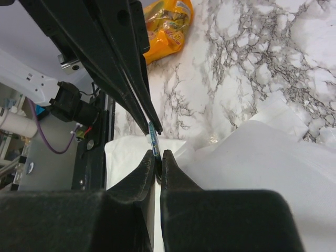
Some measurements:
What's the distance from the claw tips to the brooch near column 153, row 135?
around 1.5 centimeters

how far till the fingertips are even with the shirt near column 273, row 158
around 6.2 centimeters

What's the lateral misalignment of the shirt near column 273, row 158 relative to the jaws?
right 14.5 centimeters

